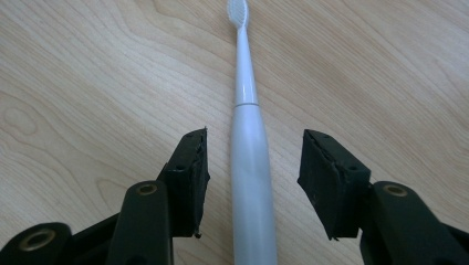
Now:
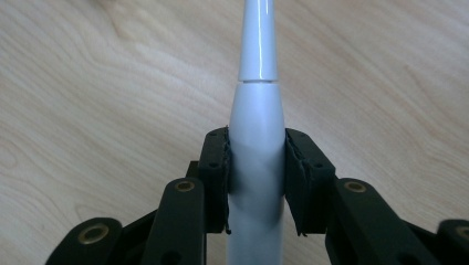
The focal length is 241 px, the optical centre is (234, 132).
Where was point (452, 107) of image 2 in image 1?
out of view
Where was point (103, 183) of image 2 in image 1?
[129, 157]
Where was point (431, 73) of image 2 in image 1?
[460, 68]
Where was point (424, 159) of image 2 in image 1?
[457, 150]
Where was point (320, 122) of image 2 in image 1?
[356, 107]
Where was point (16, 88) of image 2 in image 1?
[43, 53]
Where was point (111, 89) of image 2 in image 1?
[145, 61]
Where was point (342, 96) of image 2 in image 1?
[376, 84]
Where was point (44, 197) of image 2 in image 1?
[63, 168]
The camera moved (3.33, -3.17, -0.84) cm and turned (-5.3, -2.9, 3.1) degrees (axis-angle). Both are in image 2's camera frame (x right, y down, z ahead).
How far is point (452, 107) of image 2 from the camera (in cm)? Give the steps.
Match in image 1: out of view, so can't triangulate
Estimated depth ≈ 17.9 cm
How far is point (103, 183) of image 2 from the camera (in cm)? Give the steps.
Match in image 1: (129, 157)
Lens distortion: small
Without the rotation = (129, 157) rotated by (5.3, 2.9, -3.1) degrees = (145, 140)
Parallax in y = 140 - 183 = -43 px
Pixels from centre = 140 - 132 = 8 px
Depth = (focal length * move down - pixels from centre * move ahead) / parallax = (241 * (-3.17) - 8 * (-0.84)) / (-43) = (-763.97 - (-6.72)) / (-43) = -757.25 / (-43) = 17.6 cm
